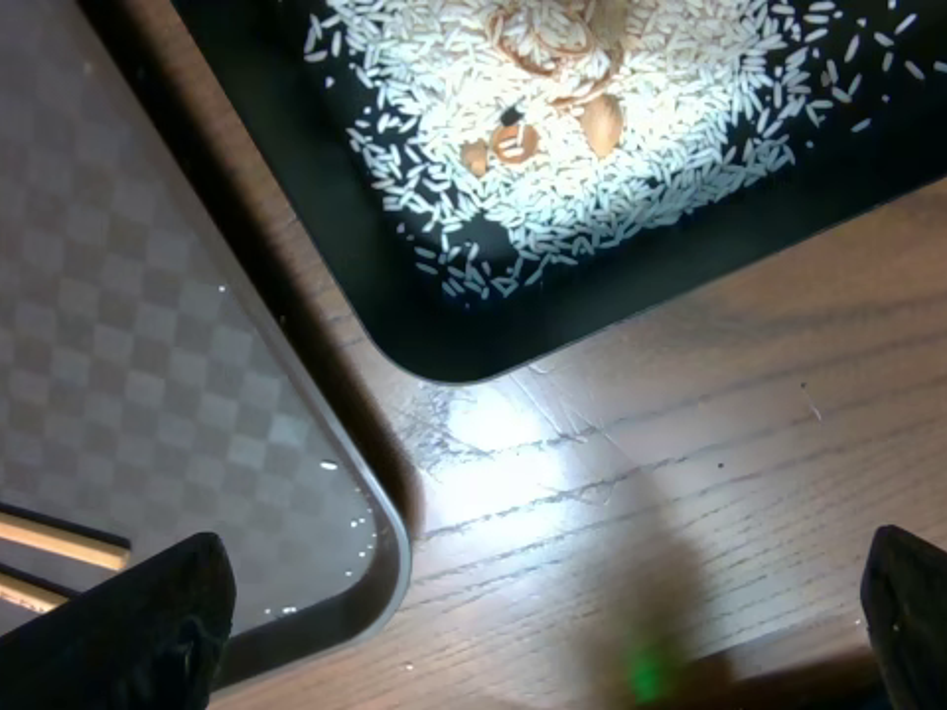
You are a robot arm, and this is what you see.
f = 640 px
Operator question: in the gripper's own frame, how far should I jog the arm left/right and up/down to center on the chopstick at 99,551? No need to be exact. 16 centimetres to the left / 10 centimetres down
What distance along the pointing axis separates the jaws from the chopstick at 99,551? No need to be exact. 11 centimetres
